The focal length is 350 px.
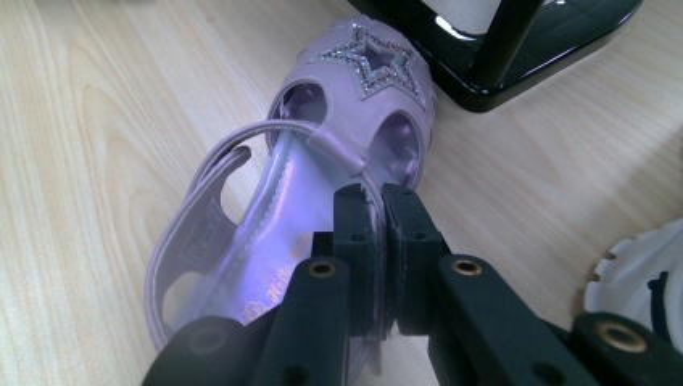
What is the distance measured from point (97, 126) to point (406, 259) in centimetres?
18.1

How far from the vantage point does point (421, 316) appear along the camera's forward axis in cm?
7.8

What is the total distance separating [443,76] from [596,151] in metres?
0.09

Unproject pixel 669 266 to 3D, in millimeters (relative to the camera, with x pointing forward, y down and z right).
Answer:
(117, 25, 111)

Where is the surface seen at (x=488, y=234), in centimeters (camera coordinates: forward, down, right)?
(15.3, 1.8, 6.5)

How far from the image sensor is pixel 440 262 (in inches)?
2.84

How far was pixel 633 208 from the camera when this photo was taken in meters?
0.16

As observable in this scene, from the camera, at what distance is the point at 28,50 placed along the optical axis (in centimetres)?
20.6

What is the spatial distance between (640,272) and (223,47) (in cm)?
22.9

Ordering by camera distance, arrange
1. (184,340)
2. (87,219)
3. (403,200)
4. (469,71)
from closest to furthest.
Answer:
(184,340), (403,200), (87,219), (469,71)

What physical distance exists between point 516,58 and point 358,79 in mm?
123

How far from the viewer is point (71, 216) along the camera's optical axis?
0.510ft

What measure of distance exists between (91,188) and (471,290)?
0.566ft

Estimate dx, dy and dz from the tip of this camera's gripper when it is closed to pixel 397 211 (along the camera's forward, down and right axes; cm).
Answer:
(-2.3, -0.2, 0.6)

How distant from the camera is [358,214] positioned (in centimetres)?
8.8

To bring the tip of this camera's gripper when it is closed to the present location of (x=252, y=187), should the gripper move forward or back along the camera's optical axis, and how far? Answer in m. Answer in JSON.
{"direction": "forward", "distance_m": 0.051}

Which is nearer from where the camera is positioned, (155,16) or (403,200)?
(403,200)

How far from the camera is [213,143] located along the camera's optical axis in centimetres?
17.5

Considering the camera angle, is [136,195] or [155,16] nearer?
[136,195]

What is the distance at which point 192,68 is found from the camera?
201mm

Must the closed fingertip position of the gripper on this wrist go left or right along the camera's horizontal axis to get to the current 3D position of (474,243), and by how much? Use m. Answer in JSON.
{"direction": "right", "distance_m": 0.049}

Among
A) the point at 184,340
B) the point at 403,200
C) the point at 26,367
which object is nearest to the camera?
the point at 184,340

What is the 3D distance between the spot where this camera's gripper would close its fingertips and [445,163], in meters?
0.07

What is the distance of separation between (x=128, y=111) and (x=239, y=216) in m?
0.09

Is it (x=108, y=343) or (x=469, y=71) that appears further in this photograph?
(x=469, y=71)

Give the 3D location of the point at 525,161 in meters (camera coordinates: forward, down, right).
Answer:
(0.172, -0.015, 0.091)

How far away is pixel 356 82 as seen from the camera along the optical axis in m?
0.11
